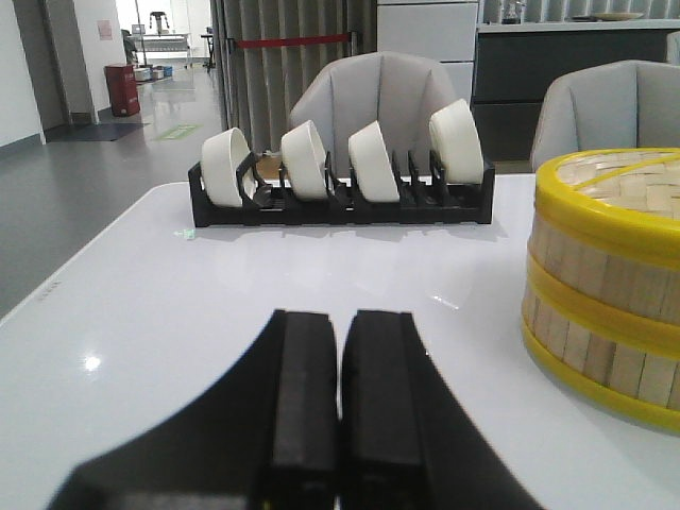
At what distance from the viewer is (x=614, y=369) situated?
35.4cm

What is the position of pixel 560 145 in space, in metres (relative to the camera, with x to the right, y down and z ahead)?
(0.419, -0.165, 1.001)

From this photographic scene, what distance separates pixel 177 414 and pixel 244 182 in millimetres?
673

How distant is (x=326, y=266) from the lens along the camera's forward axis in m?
0.583

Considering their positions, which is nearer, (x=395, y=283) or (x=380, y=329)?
(x=380, y=329)

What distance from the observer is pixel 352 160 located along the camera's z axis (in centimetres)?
68.5

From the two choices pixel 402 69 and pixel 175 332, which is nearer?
pixel 175 332

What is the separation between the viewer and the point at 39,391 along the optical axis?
39.4 cm

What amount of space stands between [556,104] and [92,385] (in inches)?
37.52

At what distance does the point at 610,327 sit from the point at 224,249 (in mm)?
433

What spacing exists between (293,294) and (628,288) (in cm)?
30.0

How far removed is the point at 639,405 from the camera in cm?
34.8

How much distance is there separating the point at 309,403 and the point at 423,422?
0.018 m

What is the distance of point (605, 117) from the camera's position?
1.051m

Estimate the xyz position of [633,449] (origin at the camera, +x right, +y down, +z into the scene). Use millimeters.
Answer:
(183, 136, 327)

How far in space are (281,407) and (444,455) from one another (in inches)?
1.02

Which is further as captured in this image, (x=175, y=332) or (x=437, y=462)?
(x=175, y=332)

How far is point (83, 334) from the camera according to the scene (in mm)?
466

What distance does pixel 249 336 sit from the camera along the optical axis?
0.454m

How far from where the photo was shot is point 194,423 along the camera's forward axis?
74 millimetres

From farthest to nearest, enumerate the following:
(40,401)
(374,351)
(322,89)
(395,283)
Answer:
(322,89)
(395,283)
(40,401)
(374,351)

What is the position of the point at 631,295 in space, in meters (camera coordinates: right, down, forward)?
(0.184, 0.041, 0.333)

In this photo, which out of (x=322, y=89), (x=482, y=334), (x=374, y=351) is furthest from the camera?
(x=322, y=89)
